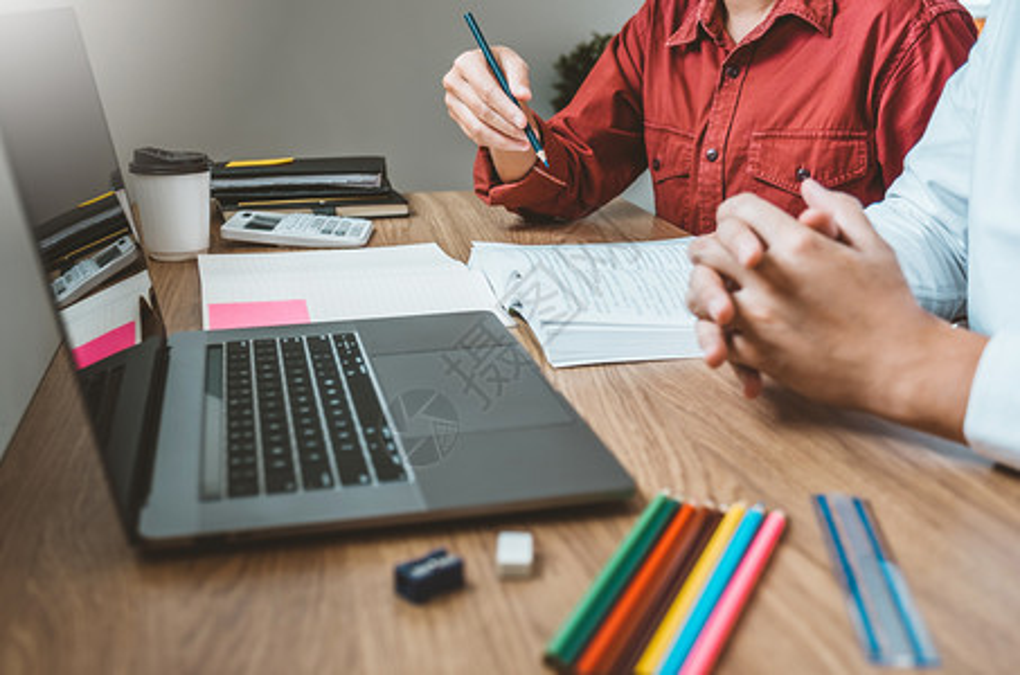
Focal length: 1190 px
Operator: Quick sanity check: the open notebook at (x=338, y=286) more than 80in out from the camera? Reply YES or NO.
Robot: NO
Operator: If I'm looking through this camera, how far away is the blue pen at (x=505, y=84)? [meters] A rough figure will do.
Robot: 1.04m
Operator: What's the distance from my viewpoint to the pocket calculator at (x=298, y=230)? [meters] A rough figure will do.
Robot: 1.08m
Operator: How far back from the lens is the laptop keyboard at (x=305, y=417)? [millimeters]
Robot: 705mm
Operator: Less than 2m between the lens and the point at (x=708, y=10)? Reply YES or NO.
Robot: YES
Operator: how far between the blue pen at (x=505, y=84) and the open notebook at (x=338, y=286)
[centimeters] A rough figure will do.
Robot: 24cm
